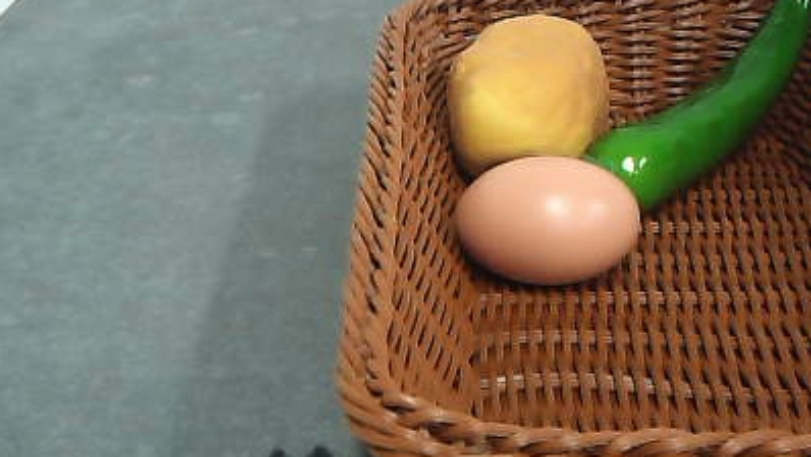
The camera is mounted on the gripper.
how long the egg located at (549,217) is? Use a full sentence. Answer: Based on the photo, the length of the egg located at (549,217) is estimated at 5.9 centimeters.
Any idea how wide the egg located at (549,217) is? Use a full sentence. Answer: The physical width of the egg located at (549,217) comes out to 4.2 centimeters.
How much distance separates the camera from the orange-yellow fruit located at (528,88)? Use a full sentence. Answer: Judging by eye, the orange-yellow fruit located at (528,88) is 33.9 centimeters from the camera.
Could you estimate how far the green chilli located at (714,111) is from the camera? Use a full sentence. Answer: The distance between the lens and the green chilli located at (714,111) is 35.0 centimeters.
